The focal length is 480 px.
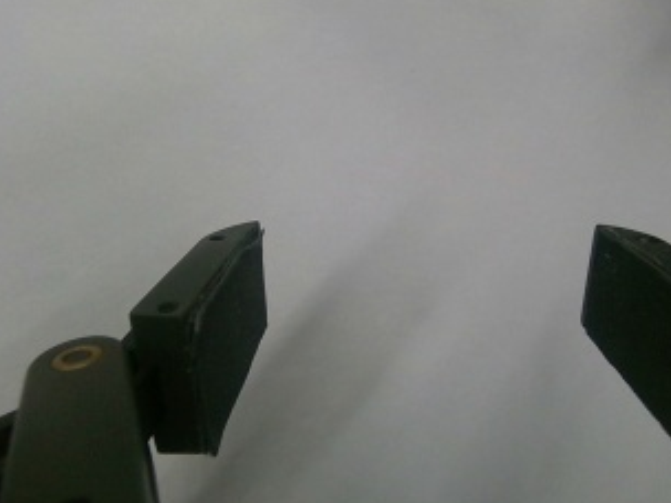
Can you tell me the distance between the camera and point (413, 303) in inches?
5.85

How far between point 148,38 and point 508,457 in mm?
181

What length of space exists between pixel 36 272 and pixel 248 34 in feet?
0.353

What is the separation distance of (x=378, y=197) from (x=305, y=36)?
0.072m

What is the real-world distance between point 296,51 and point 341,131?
0.037m

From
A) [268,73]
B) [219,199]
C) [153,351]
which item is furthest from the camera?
[268,73]

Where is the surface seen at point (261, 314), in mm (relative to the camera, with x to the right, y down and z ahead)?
(-15, 13, 102)

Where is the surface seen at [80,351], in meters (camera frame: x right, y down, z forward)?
(-0.036, 0.014, 0.071)

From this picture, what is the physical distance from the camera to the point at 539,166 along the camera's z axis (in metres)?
0.175

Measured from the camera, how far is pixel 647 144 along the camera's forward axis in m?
0.187

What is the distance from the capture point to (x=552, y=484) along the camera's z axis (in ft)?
0.438

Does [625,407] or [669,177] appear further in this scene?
[669,177]

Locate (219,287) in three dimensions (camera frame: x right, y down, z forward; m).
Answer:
(-0.018, 0.006, 0.077)

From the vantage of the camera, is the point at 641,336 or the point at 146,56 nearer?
the point at 641,336

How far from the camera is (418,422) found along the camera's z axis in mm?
135

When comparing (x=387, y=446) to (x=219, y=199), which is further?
(x=219, y=199)

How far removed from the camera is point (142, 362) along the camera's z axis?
70mm

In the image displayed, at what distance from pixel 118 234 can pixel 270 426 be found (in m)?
0.071

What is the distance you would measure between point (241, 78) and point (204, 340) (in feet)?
0.411

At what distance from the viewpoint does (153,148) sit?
157mm

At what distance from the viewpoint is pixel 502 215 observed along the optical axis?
6.49 inches

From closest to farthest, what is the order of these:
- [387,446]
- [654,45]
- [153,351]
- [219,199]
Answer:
[153,351]
[387,446]
[219,199]
[654,45]

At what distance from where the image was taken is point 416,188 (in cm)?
16.4
